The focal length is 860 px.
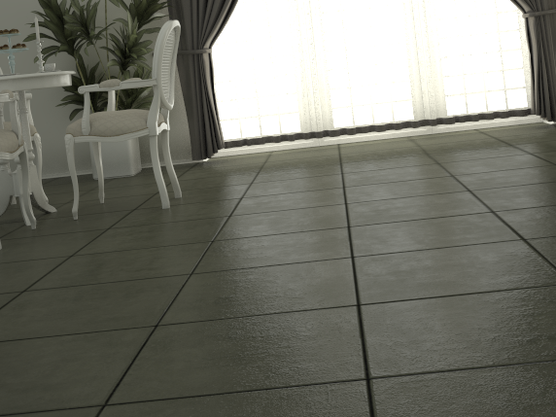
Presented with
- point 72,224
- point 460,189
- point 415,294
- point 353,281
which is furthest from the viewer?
point 72,224

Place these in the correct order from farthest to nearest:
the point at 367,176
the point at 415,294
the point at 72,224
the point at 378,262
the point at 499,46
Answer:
1. the point at 499,46
2. the point at 367,176
3. the point at 72,224
4. the point at 378,262
5. the point at 415,294

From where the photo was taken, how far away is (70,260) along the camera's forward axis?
3725mm

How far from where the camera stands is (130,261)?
3.54 meters

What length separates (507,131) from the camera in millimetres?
6959

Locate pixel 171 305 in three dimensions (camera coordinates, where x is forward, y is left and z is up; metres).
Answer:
(2.79, 0.33, -0.30)

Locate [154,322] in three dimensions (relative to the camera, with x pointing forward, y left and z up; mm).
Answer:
(2623, 363, -327)

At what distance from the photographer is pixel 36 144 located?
17.9 ft

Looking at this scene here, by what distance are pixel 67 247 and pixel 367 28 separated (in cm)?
384

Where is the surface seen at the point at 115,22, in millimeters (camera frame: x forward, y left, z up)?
(6571, 1270, 1432)

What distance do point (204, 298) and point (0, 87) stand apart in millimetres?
2404

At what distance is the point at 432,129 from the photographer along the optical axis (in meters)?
7.49

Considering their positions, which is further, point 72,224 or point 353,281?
point 72,224

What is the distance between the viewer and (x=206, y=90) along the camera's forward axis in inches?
274

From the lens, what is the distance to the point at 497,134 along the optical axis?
6824 mm

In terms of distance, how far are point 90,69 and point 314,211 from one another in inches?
135

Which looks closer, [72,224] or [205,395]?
[205,395]

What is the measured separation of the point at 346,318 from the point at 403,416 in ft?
2.26

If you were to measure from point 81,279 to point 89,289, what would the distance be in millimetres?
189

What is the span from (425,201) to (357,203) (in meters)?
0.35

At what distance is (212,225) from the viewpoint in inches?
163

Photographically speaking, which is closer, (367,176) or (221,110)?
(367,176)

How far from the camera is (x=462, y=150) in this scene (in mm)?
6040
